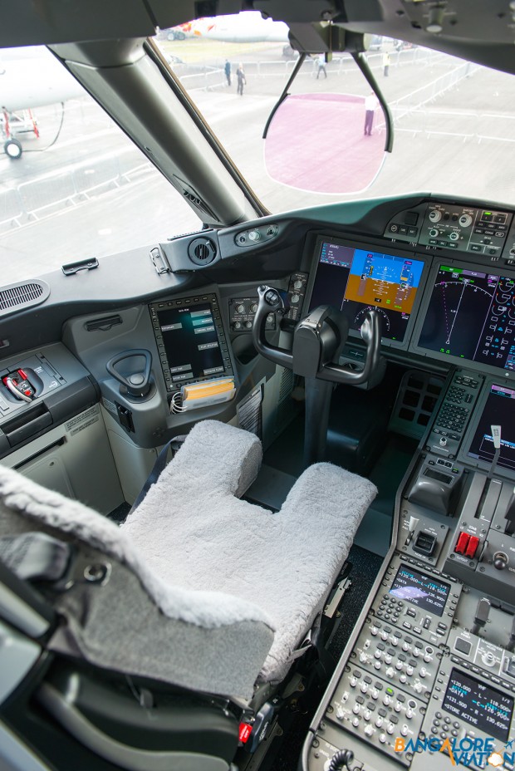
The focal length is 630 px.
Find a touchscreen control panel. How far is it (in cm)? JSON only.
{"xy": [190, 340], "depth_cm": 194.6}
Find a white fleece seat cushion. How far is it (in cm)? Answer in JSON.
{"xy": [248, 532], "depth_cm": 142.4}
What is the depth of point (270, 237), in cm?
182.9
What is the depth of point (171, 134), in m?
1.631
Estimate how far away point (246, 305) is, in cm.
204.4
